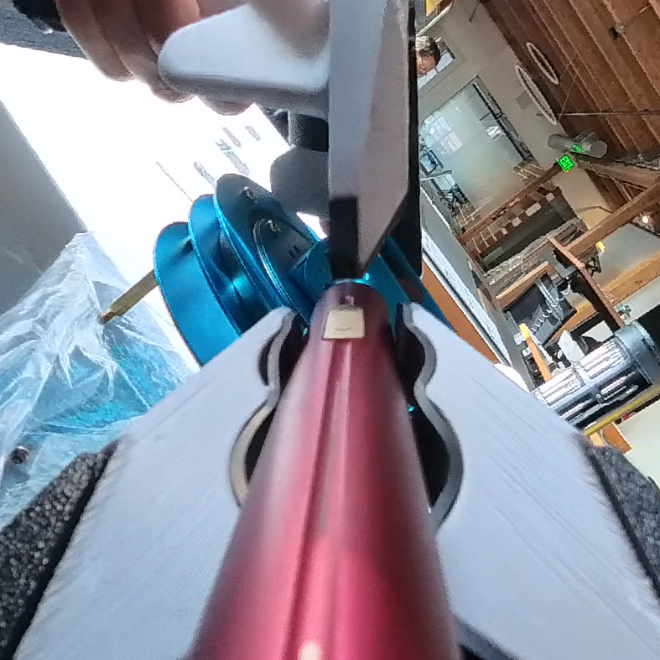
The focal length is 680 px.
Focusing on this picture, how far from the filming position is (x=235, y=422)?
3.91 inches

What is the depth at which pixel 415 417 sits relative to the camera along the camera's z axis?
0.105 metres

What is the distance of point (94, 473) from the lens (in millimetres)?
90

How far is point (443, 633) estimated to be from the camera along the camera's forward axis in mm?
60

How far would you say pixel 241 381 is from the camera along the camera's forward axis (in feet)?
0.358

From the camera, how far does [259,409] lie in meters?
0.102
